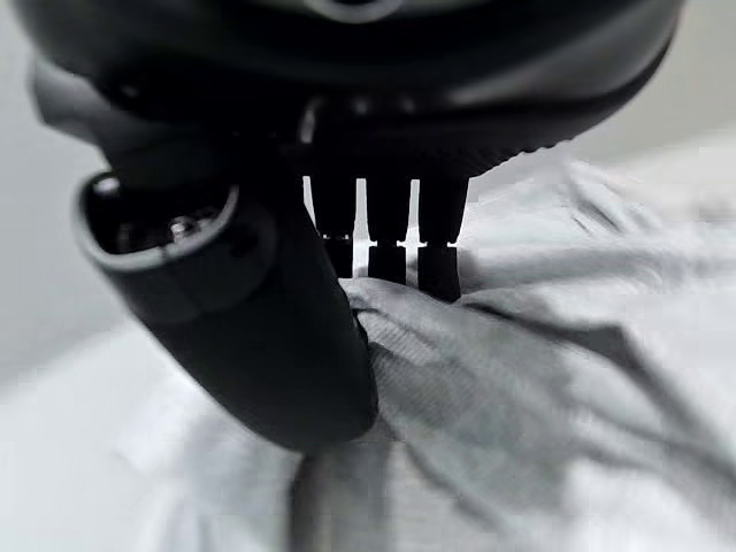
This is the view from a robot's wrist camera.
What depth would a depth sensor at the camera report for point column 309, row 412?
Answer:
0.081 m
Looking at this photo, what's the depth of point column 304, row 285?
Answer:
0.062 m
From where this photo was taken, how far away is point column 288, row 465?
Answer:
0.120 m
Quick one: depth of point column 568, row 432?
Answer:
0.114 m
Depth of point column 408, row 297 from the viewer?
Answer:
0.116 m
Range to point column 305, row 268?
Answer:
0.061 m
